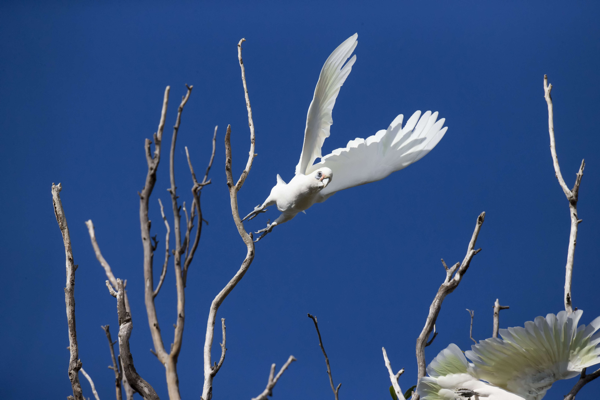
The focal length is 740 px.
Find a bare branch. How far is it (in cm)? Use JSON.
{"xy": [569, 197], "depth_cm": 131.6}
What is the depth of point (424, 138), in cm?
144.0
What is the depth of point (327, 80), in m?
1.329
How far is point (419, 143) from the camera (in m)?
1.440
